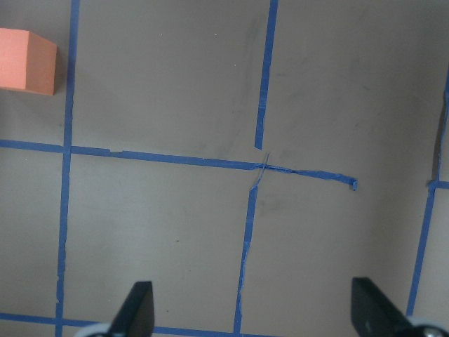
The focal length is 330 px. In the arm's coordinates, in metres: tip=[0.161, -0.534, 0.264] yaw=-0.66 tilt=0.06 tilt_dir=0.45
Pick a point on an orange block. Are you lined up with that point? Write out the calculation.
Orange block: at (27, 54)
Where the gripper would land: (231, 202)
Offset right in the picture ≈ -0.220 m
Offset up in the picture ≈ 0.176 m
Picture right, in the arm's axes = (cos(yaw), sin(yaw)) = (cos(-0.66), sin(-0.66)) = (0.790, -0.613)
Picture up, in the arm's axes = (-sin(yaw), cos(yaw)) = (0.613, 0.790)
Move = offset right × picture right + offset up × picture up = -0.220 × (0.790, -0.613) + 0.176 × (0.613, 0.790) = (-0.066, 0.274) m
Goal = tip + move = (0.161, -0.534) + (-0.066, 0.274) = (0.095, -0.260) m
Length of the move = √((-0.066)² + 0.274²) = 0.282 m
Lined up (within 0.02 m)? 0.282 ≥ 0.02, so no
